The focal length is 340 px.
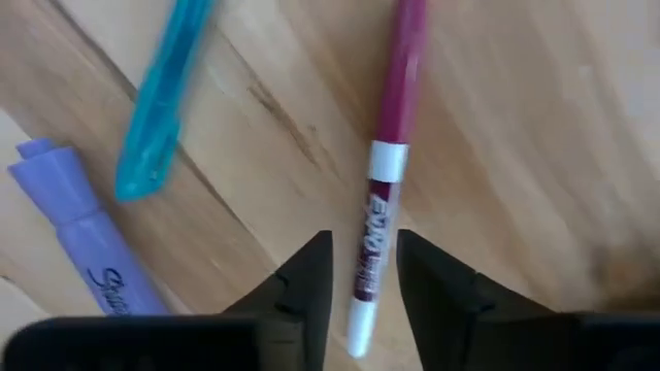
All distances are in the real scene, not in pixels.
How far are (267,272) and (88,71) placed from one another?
0.099 m

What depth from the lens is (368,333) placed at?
0.139 meters

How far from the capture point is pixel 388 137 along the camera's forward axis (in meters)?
0.113

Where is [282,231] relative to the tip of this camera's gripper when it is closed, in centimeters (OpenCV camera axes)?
(-3.1, -0.1, 2.5)

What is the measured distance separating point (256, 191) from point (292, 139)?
0.081 feet

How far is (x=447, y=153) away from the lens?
0.124 m

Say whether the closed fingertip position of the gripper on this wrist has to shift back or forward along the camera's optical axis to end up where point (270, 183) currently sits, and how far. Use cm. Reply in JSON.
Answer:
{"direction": "forward", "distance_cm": 1.8}

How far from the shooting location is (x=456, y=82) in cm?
11.7

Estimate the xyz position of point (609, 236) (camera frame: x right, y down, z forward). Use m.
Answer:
(0.112, 0.020, 0.135)

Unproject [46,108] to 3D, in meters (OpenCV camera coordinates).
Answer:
(-0.103, -0.028, 0.119)

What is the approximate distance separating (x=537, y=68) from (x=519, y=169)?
0.036 m

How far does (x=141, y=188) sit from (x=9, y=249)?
69mm

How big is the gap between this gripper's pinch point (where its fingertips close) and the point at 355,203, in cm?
2.4

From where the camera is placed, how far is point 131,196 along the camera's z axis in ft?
0.399

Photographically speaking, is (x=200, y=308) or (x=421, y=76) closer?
(x=421, y=76)

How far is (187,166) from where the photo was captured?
125mm

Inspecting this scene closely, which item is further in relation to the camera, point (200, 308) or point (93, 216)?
point (200, 308)

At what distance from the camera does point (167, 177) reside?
0.127m

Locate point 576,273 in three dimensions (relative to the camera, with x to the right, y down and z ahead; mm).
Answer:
(102, 37, 140)

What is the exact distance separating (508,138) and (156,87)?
0.411ft

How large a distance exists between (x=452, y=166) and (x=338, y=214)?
0.047m

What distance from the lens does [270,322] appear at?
40 mm

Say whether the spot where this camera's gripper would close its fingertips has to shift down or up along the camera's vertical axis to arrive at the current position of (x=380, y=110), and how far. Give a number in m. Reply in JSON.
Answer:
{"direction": "up", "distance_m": 0.044}

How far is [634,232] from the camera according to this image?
13.4cm
